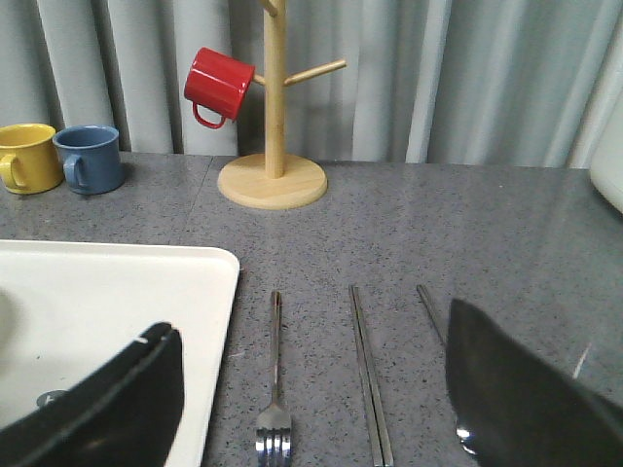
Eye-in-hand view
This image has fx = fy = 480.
> How far does the spot at (614, 84) lie from the point of view of this shot? Tell me briefly.
The spot at (614, 84) is at a depth of 26.0 inches.
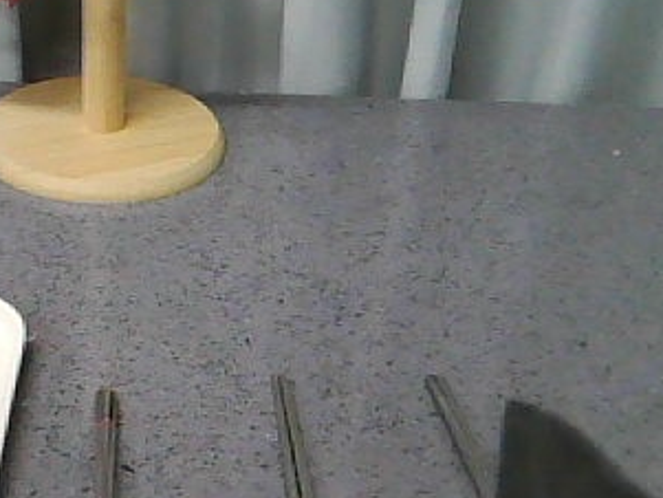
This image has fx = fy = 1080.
> How far does the spot at (525, 144) lie from the point of view of this shot? Tell me briefly.
The spot at (525, 144) is at a depth of 27.9 inches.
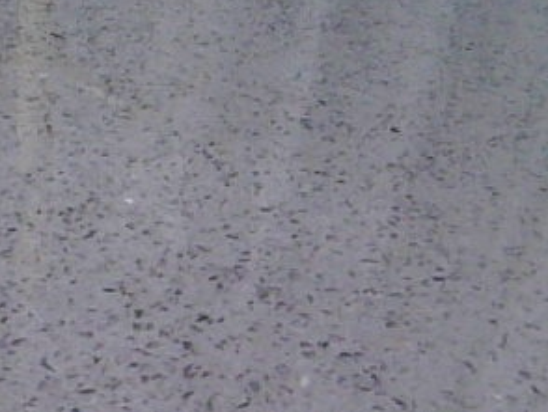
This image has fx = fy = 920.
> How far does the spot at (511, 299) lie from the point of view of this shot? Tell me briefly.
The spot at (511, 299) is at a depth of 9.5 inches.
